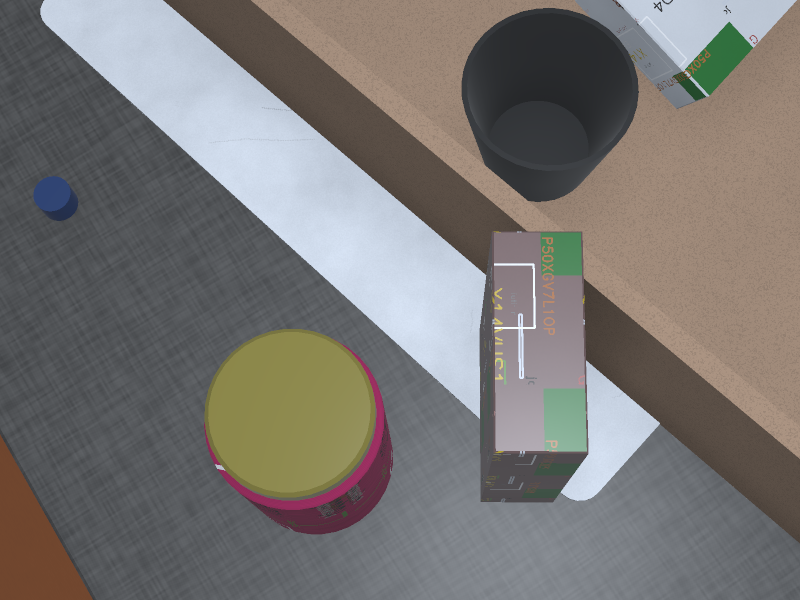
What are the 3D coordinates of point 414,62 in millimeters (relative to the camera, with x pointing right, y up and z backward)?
(8, 139, -763)

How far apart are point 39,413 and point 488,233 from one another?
0.267 metres

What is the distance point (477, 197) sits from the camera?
62.6cm

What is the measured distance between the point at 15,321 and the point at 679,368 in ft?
1.206

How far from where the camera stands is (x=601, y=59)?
0.690 metres

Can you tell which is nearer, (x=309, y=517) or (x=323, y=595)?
(x=309, y=517)

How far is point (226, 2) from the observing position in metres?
0.682

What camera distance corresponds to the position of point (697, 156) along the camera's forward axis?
74.2 centimetres

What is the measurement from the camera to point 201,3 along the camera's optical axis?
2.362 feet

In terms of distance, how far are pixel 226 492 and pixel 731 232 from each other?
0.314 metres

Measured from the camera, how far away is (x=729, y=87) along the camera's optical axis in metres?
0.753

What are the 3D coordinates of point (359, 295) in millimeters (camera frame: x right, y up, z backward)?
(-23, 3, -727)

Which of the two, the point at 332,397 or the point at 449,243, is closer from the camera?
the point at 332,397

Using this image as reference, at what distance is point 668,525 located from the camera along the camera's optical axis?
691 mm

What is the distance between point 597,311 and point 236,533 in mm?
228

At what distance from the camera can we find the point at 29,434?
28.09 inches

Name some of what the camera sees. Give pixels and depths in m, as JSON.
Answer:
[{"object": "cup", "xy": [548, 99], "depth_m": 0.747}, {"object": "jar", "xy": [300, 430], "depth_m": 0.565}]

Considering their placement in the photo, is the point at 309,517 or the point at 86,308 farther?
the point at 86,308
